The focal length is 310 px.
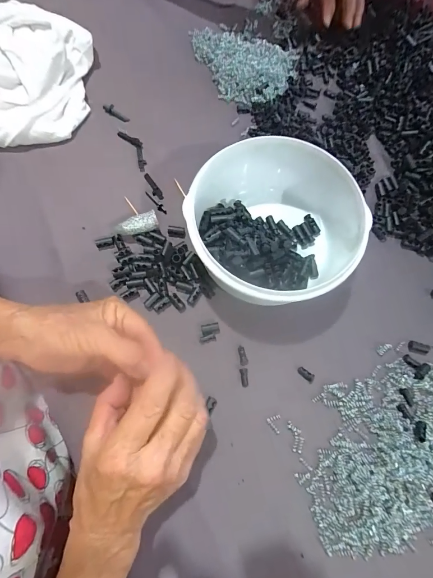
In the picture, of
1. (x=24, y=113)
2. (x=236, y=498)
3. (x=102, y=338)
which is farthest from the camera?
(x=24, y=113)

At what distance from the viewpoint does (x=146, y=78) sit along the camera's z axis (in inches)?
16.51

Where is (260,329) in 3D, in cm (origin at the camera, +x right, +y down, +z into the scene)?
(4.6, 4.3, 32.8)

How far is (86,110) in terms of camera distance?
0.39 meters

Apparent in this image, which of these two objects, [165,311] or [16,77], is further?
[16,77]

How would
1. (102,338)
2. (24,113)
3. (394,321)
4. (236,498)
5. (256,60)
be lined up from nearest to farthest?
1. (102,338)
2. (236,498)
3. (394,321)
4. (24,113)
5. (256,60)

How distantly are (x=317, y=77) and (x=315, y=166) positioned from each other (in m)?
0.20

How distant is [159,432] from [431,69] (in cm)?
50.7

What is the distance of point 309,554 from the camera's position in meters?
0.27

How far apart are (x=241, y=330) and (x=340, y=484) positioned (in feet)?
0.54

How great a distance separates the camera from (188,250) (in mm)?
348

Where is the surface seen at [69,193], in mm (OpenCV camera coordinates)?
(-217, -141, 462)

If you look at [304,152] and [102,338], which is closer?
[102,338]

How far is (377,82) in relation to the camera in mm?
406

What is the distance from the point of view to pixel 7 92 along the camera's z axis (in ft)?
1.22

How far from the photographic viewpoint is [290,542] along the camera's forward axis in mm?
274

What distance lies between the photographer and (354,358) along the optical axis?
12.63 inches

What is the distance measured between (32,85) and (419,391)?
0.54m

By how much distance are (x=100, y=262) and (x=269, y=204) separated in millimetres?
205

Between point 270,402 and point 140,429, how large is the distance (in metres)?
0.14

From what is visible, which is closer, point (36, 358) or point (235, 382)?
point (36, 358)

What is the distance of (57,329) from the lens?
239 millimetres

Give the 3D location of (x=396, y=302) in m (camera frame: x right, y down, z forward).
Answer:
(0.196, 0.015, 0.340)
